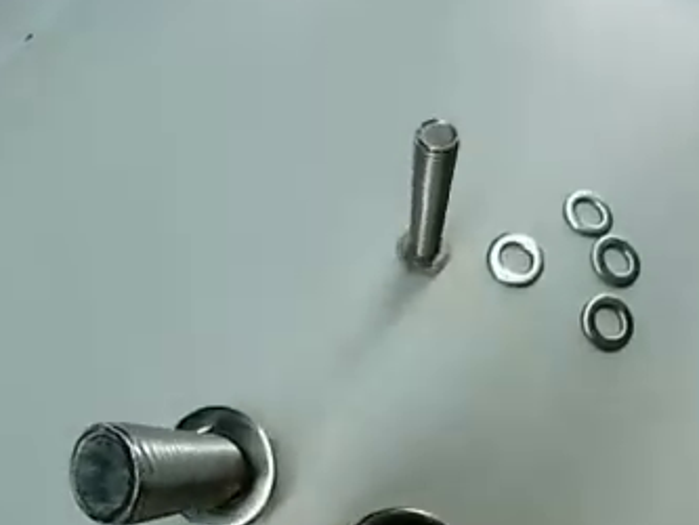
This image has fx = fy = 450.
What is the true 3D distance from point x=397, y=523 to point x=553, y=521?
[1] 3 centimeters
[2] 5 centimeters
[2]
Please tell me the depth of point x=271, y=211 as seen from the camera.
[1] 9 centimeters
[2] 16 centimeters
[2]
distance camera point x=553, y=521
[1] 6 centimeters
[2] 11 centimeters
[2]
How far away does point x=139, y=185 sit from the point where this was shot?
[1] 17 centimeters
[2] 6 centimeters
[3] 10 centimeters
[1]
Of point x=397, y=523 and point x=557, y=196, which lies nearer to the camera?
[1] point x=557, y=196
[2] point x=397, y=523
[2]
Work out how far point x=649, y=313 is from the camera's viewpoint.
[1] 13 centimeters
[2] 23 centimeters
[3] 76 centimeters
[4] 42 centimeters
[1]
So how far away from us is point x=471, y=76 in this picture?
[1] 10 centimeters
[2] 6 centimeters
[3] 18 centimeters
[3]
